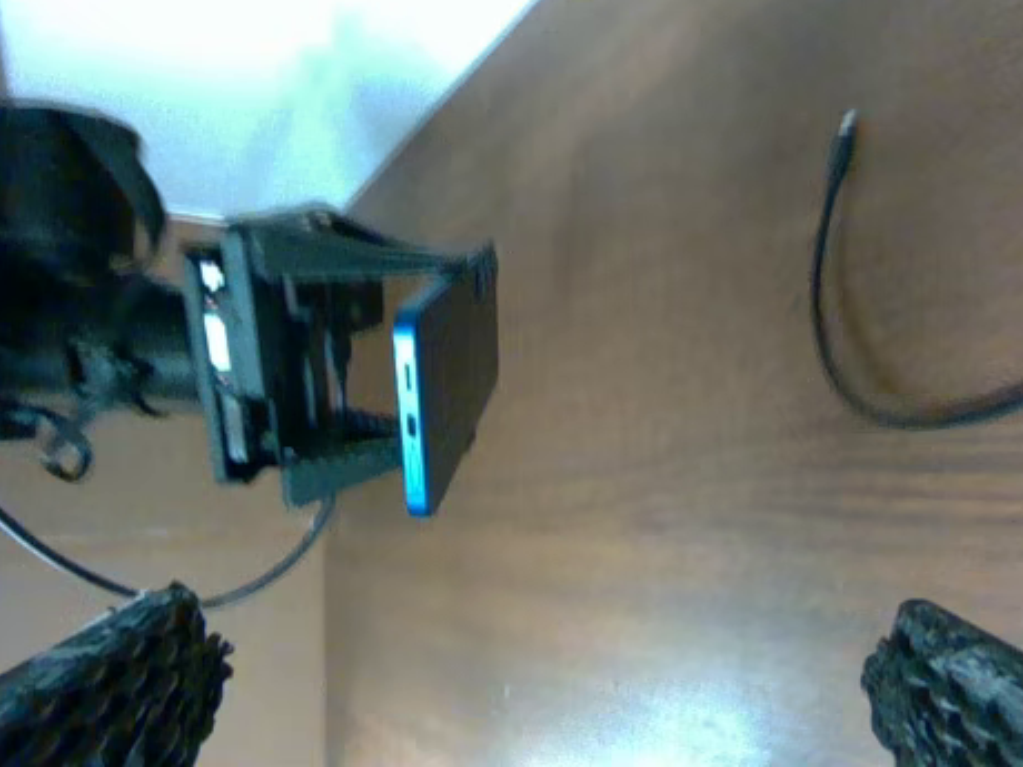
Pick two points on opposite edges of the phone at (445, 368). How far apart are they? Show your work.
True size: about 8.0 cm
Edges: (445, 274), (445, 490)
Size in the image = 490 - 274 = 216 px
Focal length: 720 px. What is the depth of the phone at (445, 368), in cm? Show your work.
Distance from the camera = focal length * true size / size in the image = 720 * 8.0 / 216 = 26.7 cm
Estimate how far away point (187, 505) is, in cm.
87.8
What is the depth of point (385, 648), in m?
0.756
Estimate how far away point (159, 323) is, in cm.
28.9
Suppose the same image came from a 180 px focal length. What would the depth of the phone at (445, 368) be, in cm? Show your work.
Distance from the camera = focal length * true size / size in the image = 180 * 8.0 / 216 = 6.7 cm
